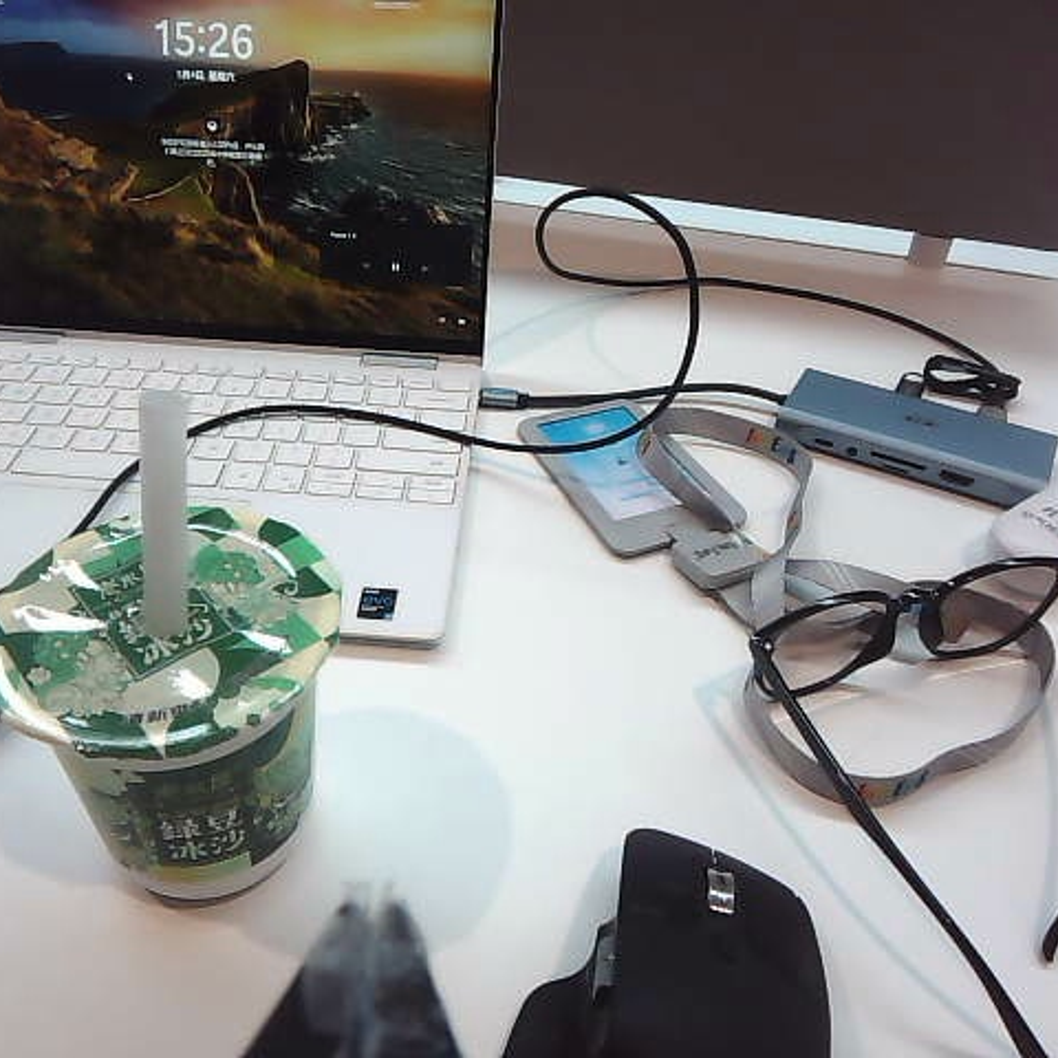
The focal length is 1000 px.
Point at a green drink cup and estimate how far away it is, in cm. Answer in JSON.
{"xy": [177, 737], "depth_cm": 22.9}
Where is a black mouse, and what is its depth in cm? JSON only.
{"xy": [702, 968], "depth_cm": 24.2}
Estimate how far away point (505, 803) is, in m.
0.328
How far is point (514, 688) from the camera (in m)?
0.365
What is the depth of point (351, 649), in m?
0.380
